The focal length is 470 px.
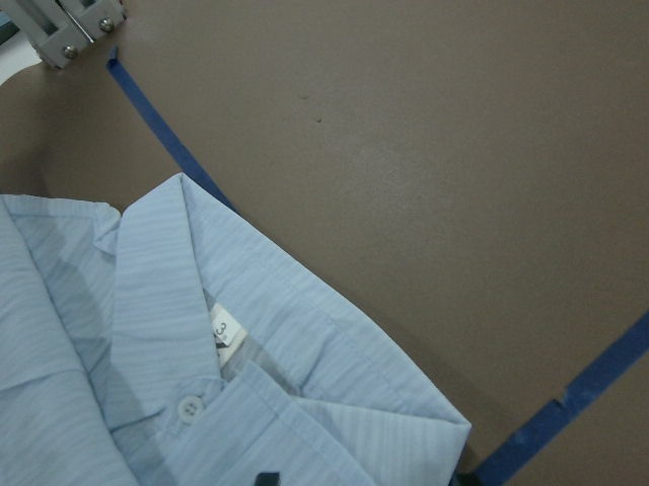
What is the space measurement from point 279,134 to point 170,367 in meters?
0.141

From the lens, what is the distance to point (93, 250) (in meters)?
0.271

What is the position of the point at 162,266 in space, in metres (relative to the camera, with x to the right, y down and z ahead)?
(-0.088, 0.014, 0.253)

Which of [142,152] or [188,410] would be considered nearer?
[188,410]

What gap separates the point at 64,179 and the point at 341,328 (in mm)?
214

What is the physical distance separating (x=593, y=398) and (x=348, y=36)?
237 mm

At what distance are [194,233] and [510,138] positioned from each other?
0.173 metres

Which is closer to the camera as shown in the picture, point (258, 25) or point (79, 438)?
point (79, 438)

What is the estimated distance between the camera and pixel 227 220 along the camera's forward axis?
10.03 inches

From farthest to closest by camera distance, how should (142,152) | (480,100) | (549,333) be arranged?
(142,152), (480,100), (549,333)

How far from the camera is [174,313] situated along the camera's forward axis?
0.241 m

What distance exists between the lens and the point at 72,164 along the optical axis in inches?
12.07

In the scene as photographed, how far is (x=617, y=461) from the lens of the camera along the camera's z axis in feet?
0.541

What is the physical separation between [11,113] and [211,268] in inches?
8.89

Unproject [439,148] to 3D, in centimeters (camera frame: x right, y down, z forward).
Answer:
(5.9, -4.8, 24.2)

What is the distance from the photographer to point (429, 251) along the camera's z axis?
0.220 m

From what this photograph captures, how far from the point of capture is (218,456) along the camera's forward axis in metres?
0.202

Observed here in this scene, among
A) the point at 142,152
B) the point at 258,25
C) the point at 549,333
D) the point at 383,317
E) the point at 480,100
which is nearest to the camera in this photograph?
the point at 549,333

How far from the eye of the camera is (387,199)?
0.237m

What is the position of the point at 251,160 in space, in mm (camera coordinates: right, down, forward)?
(-43, -47, 270)

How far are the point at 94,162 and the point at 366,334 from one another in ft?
0.701

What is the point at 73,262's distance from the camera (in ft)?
0.886
